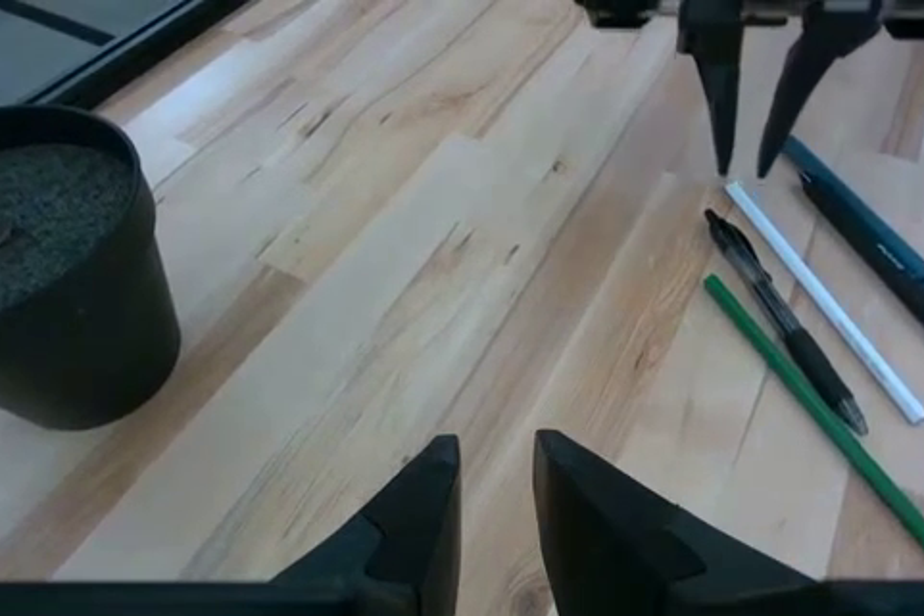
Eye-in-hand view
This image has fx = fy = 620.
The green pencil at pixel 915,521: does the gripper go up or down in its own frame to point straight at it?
down
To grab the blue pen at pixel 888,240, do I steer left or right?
right
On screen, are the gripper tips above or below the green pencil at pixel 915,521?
above
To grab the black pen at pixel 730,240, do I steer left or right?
right
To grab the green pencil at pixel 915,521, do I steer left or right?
right
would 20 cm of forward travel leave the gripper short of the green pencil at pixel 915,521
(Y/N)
N
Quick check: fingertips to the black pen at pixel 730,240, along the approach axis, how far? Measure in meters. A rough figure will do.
0.24
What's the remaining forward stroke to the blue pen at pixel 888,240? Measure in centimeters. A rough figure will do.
23
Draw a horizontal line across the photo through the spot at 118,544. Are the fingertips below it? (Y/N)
N
